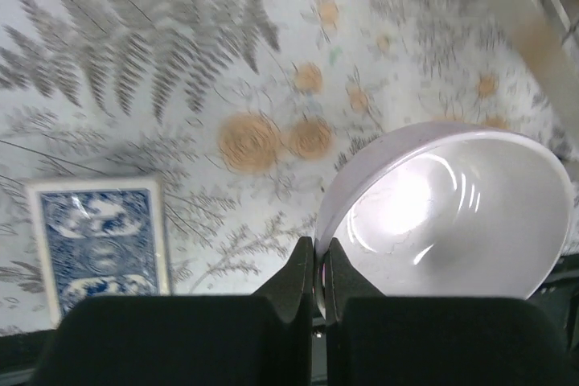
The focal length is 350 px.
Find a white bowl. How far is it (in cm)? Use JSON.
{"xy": [445, 212], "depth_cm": 17.9}
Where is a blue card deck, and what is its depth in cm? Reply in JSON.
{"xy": [96, 216], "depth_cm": 19.5}
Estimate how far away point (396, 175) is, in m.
0.166
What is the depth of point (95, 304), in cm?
3.4
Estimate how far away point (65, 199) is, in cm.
18.9
